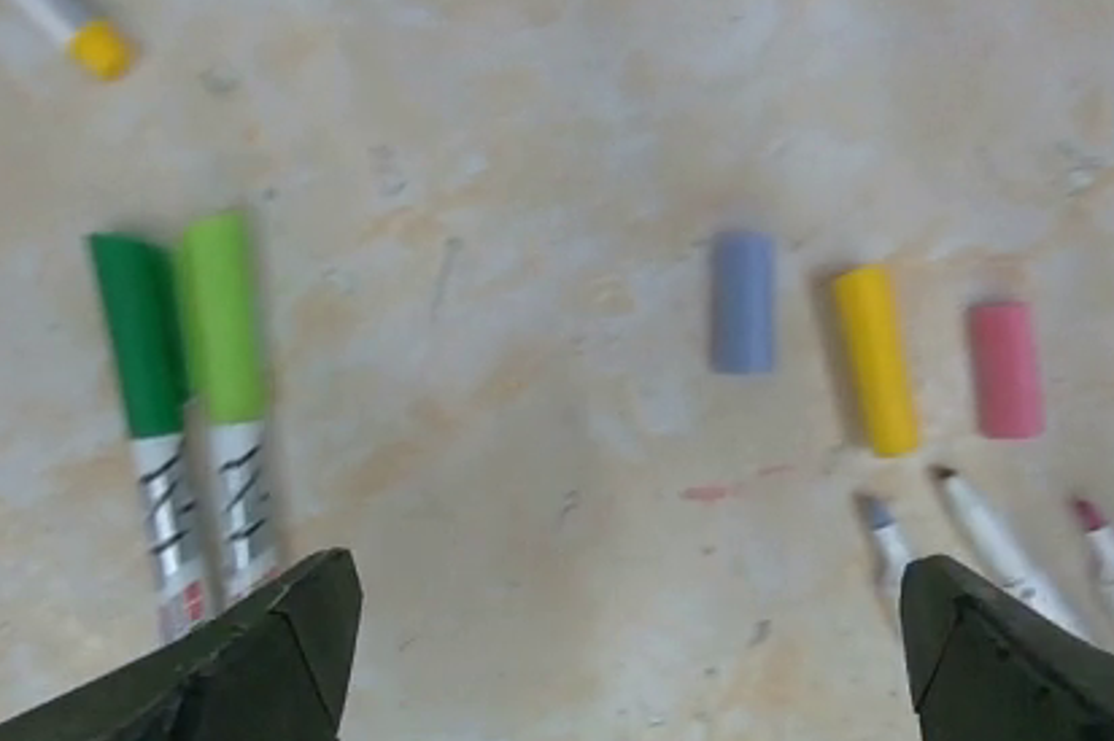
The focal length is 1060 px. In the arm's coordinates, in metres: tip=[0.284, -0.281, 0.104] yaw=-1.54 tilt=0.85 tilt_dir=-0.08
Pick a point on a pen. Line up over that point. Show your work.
Pen: pixel (55, 4)
Where the gripper would land: (593, 523)
Offset right in the picture ≈ -0.106 m
Offset up in the picture ≈ 0.105 m
Picture right, in the arm's axes = (cos(yaw), sin(yaw)) = (cos(-1.54), sin(-1.54)) = (0.031, -1.000)
Picture up, in the arm's axes = (-sin(yaw), cos(yaw)) = (1.000, 0.031)
Move = offset right × picture right + offset up × picture up = -0.106 × (0.031, -1.000) + 0.105 × (1.000, 0.031) = (0.102, 0.109) m
New position = tip + move = (0.284, -0.281) + (0.102, 0.109) = (0.386, -0.172) m
Distance to move = √(0.102² + 0.109²) = 0.149 m
Already lined up (within 0.02 m)? 0.149 ≥ 0.02, so no
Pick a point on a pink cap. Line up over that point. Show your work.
Pink cap: pixel (1002, 327)
Where the gripper would land: (593, 523)
Offset right in the picture ≈ 0.092 m
Offset up in the picture ≈ 0.043 m
Picture right, in the arm's axes = (cos(yaw), sin(yaw)) = (cos(-1.54), sin(-1.54)) = (0.031, -1.000)
Picture up, in the arm's axes = (-sin(yaw), cos(yaw)) = (1.000, 0.031)
Move = offset right × picture right + offset up × picture up = 0.092 × (0.031, -1.000) + 0.043 × (1.000, 0.031) = (0.046, -0.091) m
New position = tip + move = (0.284, -0.281) + (0.046, -0.091) = (0.330, -0.372) m
Distance to move = √(0.046² + (-0.091)²) = 0.102 m
Already lined up (within 0.02 m)? 0.102 ≥ 0.02, so no
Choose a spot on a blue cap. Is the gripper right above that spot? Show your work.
Blue cap: pixel (743, 257)
Where the gripper would land: (593, 523)
Offset right in the picture ≈ 0.032 m
Offset up in the picture ≈ 0.058 m
Picture right, in the arm's axes = (cos(yaw), sin(yaw)) = (cos(-1.54), sin(-1.54)) = (0.031, -1.000)
Picture up, in the arm's axes = (-sin(yaw), cos(yaw)) = (1.000, 0.031)
Move = offset right × picture right + offset up × picture up = 0.032 × (0.031, -1.000) + 0.058 × (1.000, 0.031) = (0.059, -0.030) m
New position = tip + move = (0.284, -0.281) + (0.059, -0.030) = (0.343, -0.311) m
Distance to move = √(0.059² + (-0.030)²) = 0.066 m
Lined up (within 0.02 m)? 0.066 ≥ 0.02, so no
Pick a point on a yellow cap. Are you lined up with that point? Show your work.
Yellow cap: pixel (864, 292)
Where the gripper would land: (593, 523)
Offset right in the picture ≈ 0.058 m
Offset up in the picture ≈ 0.050 m
Picture right, in the arm's axes = (cos(yaw), sin(yaw)) = (cos(-1.54), sin(-1.54)) = (0.031, -1.000)
Picture up, in the arm's axes = (-sin(yaw), cos(yaw)) = (1.000, 0.031)
Move = offset right × picture right + offset up × picture up = 0.058 × (0.031, -1.000) + 0.050 × (1.000, 0.031) = (0.052, -0.056) m
New position = tip + move = (0.284, -0.281) + (0.052, -0.056) = (0.336, -0.337) m
Distance to move = √(0.052² + (-0.056)²) = 0.076 m
Lined up (within 0.02 m)? 0.076 ≥ 0.02, so no
